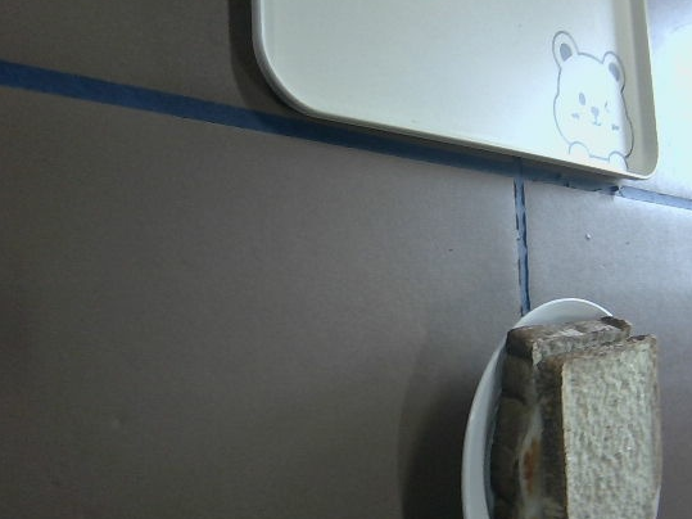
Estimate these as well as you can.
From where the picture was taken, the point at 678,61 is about 57 centimeters away.
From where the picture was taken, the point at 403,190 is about 34 centimeters away.
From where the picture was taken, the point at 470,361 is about 35 centimeters away.
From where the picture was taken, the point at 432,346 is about 34 centimeters away.
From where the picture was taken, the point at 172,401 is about 25 centimeters away.
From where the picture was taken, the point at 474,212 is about 37 centimeters away.
